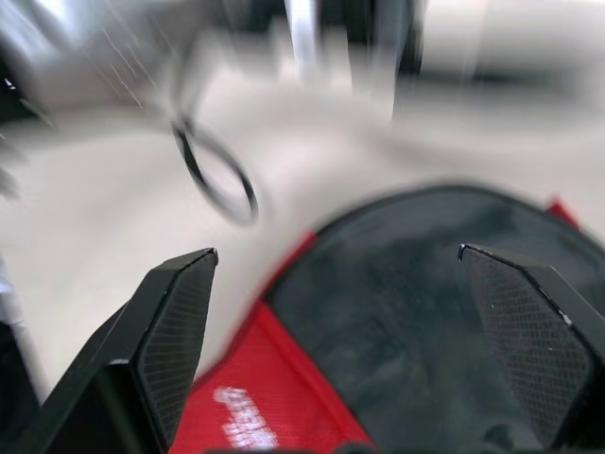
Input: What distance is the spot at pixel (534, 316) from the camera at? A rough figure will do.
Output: 7 cm
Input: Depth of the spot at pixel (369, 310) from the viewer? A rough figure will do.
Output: 21 cm
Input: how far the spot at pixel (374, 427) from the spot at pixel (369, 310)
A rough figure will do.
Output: 6 cm
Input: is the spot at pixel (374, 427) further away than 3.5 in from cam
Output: Yes
